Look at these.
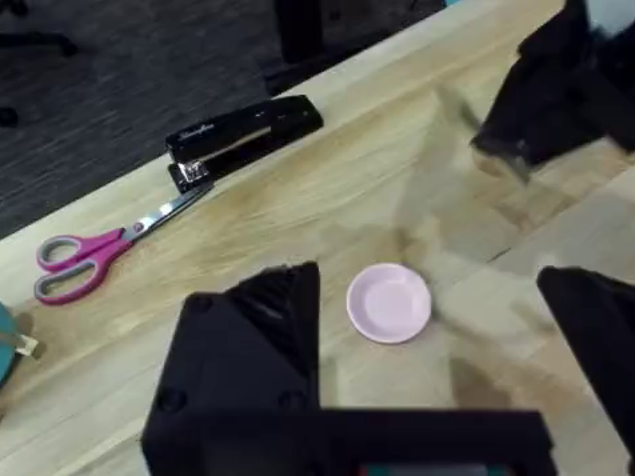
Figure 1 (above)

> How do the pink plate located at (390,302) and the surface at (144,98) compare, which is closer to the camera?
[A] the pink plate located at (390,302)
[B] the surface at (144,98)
A
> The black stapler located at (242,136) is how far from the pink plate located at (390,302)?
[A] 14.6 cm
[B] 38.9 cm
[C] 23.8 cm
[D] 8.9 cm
C
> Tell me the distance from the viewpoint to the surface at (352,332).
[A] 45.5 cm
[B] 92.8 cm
A
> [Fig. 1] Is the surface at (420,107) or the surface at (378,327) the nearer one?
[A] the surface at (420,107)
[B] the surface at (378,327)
B
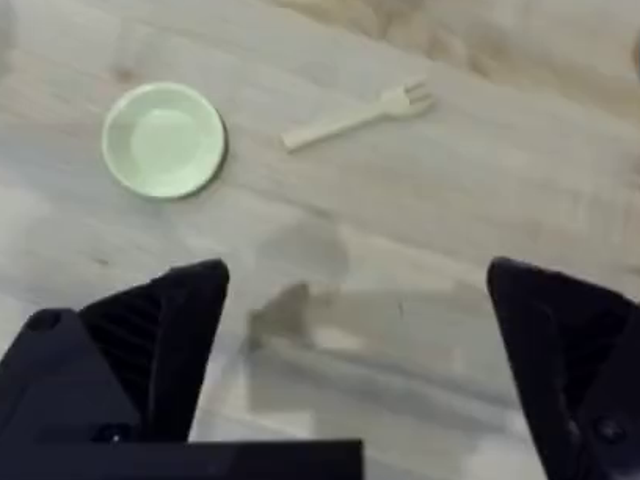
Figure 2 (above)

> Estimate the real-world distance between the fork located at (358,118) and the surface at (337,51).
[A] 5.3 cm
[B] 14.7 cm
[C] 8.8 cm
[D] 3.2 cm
A
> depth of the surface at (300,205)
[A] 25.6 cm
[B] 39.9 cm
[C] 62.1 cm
B
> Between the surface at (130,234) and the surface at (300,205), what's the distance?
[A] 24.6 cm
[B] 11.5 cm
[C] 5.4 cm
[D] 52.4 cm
B
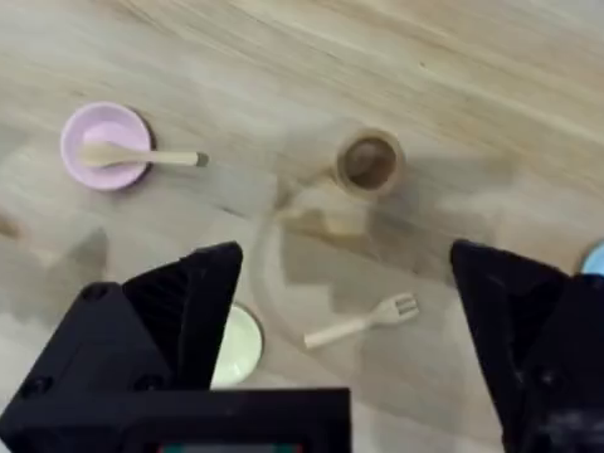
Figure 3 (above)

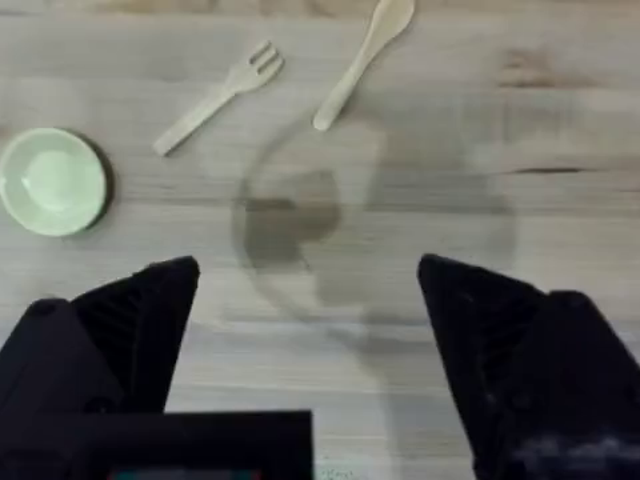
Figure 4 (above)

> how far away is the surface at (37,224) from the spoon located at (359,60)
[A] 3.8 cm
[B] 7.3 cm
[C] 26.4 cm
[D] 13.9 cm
C
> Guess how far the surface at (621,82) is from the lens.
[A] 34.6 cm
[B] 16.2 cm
A
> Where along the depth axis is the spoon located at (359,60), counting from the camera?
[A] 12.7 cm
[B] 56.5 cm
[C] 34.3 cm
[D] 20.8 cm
C
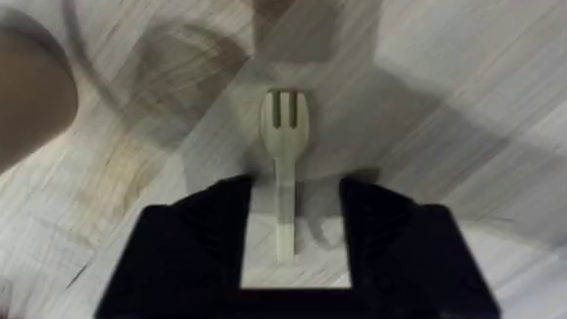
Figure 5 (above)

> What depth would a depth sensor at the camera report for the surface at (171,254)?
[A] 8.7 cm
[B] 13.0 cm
B
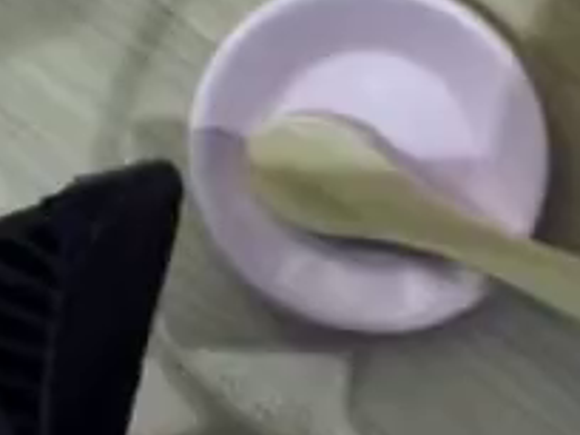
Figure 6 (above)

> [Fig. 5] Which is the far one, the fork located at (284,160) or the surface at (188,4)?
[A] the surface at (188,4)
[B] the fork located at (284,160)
B
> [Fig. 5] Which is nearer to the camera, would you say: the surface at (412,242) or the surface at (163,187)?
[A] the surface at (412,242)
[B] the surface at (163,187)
A
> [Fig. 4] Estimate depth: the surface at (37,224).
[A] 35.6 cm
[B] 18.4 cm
A
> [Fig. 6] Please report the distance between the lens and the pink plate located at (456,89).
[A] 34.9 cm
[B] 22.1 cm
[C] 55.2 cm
B
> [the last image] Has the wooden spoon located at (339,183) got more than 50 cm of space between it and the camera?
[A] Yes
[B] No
B
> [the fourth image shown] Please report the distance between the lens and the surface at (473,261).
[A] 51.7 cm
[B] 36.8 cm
B
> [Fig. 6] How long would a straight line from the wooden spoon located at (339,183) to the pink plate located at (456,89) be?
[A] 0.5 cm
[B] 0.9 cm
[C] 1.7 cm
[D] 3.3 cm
D
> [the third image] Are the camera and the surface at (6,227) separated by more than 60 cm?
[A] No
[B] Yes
A
